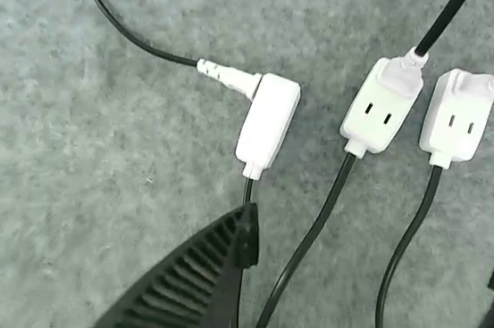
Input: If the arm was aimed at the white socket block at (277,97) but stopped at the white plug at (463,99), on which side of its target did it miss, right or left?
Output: right
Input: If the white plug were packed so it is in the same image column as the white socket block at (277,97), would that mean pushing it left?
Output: yes
